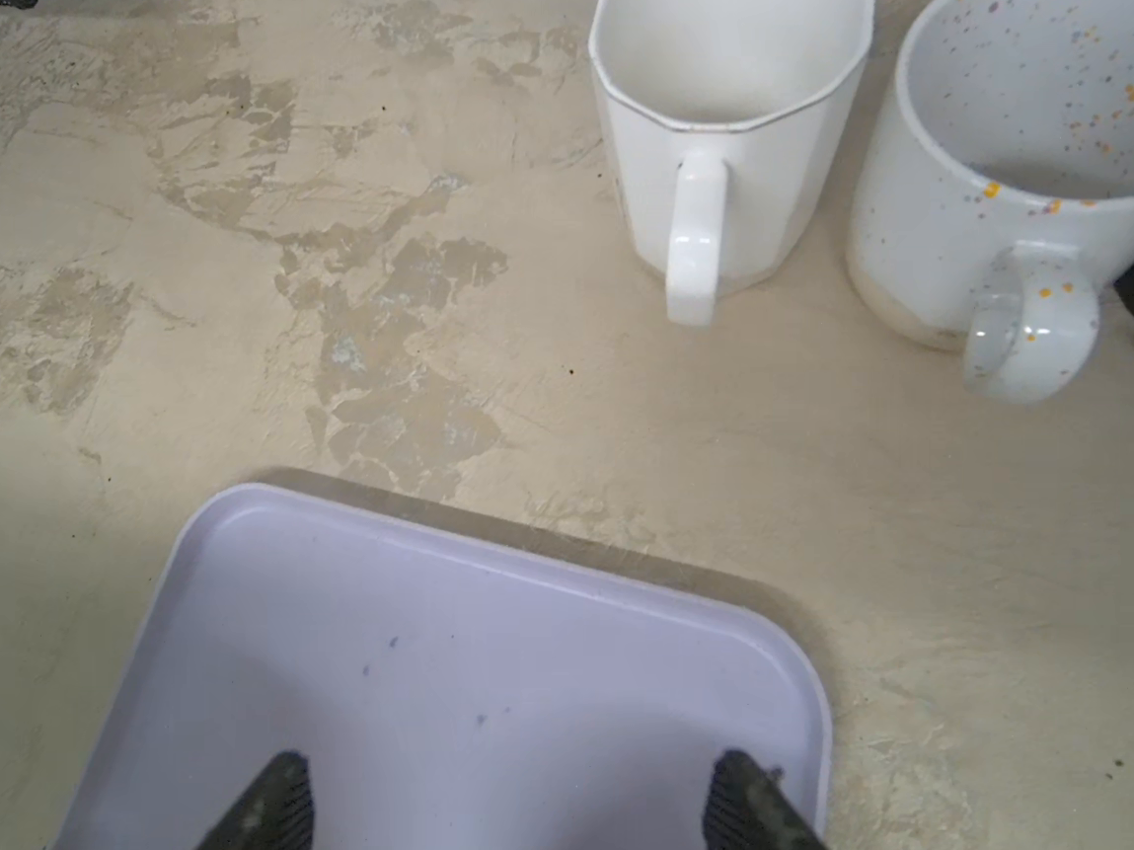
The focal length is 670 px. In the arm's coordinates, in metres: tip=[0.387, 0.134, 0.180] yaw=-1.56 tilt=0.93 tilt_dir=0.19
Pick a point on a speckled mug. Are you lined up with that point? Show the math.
Speckled mug: pixel (1076, 104)
Spot straight below the gripper: (607, 775)
Error right in the image ≈ 0.182 m
Error up in the image ≈ 0.197 m
Image right, in the arm's axes = (cos(yaw), sin(yaw)) = (cos(-1.56), sin(-1.56)) = (0.011, -1.000)
Image up, in the arm's axes = (-sin(yaw), cos(yaw)) = (1.000, 0.011)
Move = error right × image right + error up × image up = 0.182 × (0.011, -1.000) + 0.197 × (1.000, 0.011) = (0.199, -0.180) m
New position = tip + move = (0.387, 0.134) + (0.199, -0.180) = (0.586, -0.046) m
Length of the move = √(0.199² + (-0.180)²) = 0.268 m
Lined up (within 0.02 m)? 0.268 ≥ 0.02, so no
